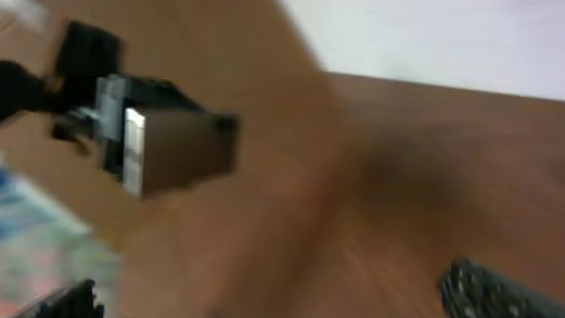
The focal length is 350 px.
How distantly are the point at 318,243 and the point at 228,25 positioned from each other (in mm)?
634

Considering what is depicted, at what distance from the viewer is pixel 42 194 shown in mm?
851

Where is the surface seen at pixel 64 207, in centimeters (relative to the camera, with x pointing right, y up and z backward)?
(-57.6, -12.9, -88.2)

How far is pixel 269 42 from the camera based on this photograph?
3.161ft

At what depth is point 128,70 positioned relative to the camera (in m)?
0.856

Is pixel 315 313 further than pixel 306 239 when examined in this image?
No

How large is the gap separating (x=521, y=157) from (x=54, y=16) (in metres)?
0.927

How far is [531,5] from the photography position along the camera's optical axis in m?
0.421

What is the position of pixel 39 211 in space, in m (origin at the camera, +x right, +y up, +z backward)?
(-0.642, -0.137, -0.875)

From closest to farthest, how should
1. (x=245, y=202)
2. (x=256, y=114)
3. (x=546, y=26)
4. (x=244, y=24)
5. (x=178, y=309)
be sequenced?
1. (x=546, y=26)
2. (x=178, y=309)
3. (x=245, y=202)
4. (x=244, y=24)
5. (x=256, y=114)

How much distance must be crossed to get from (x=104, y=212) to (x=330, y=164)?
640mm

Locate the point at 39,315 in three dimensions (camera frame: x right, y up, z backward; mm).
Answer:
(-49, -32, -66)

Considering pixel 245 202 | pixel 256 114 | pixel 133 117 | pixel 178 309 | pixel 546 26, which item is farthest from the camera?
pixel 256 114

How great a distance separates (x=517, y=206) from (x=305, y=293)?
10.81 inches

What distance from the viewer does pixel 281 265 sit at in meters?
0.550

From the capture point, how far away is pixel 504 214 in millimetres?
408

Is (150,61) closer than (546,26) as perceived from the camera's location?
No

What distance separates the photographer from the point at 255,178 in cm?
81.0

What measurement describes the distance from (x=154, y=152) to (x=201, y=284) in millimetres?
374

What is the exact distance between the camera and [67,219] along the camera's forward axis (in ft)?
2.977

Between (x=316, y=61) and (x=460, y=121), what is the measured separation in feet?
1.789

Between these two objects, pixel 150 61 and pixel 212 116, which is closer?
pixel 212 116

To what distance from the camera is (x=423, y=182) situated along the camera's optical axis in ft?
1.676
